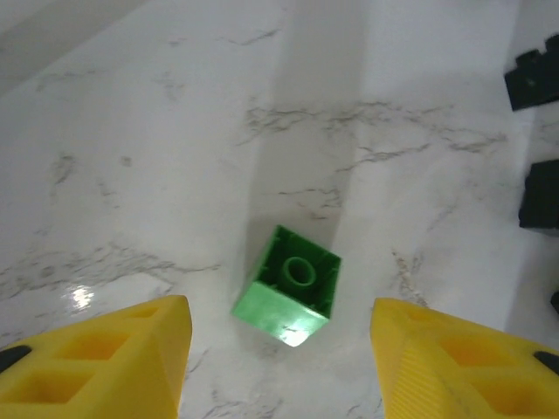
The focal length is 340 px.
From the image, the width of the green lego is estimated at 3.2 centimetres.
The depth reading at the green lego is 12.2 centimetres.
